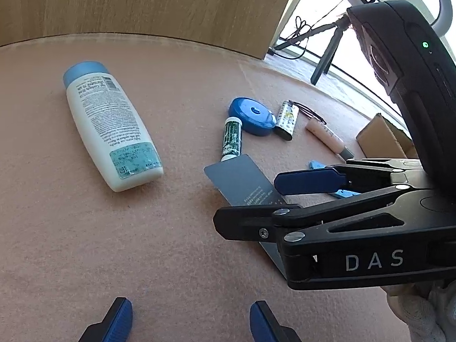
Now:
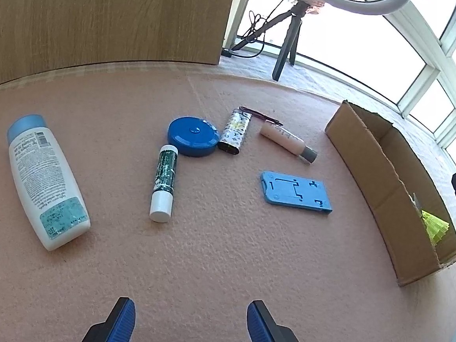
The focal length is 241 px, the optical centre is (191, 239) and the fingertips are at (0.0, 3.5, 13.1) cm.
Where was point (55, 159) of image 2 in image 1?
[126, 104]
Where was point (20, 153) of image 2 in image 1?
[86, 91]
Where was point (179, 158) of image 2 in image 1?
[242, 132]
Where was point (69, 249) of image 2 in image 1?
[134, 195]
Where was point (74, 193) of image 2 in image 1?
[148, 139]
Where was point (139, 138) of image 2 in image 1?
[201, 108]
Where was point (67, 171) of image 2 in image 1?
[138, 118]
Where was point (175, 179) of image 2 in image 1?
[241, 149]
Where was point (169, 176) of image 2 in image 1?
[238, 144]
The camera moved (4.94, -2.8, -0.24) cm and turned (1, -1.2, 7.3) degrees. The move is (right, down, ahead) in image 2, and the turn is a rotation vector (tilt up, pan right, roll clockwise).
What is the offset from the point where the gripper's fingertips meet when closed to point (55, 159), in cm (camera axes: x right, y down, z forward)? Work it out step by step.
Same point in image 1: (126, 104)
Lens distortion: too large to triangulate
Depth by eye: about 16.0 cm
Right of the camera: about -10.6 cm
Down from the camera: about -6.3 cm
Offset = (right, down, depth) - fingertips = (-10.6, -6.3, 16.0) - (0.0, 3.5, 13.1) = (-10.6, -9.8, 2.9) cm
Is that point where the fingertips would close? no
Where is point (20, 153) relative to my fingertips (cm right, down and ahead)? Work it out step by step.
Same point in image 1: (86, 91)
Lens distortion: too large to triangulate
Depth by eye: about 15.2 cm
Right of the camera: about -14.0 cm
Down from the camera: about -7.1 cm
Offset = (right, down, depth) - fingertips = (-14.0, -7.1, 15.2) - (0.0, 3.5, 13.1) = (-14.0, -10.6, 2.1) cm
Is that point where the fingertips would close? no
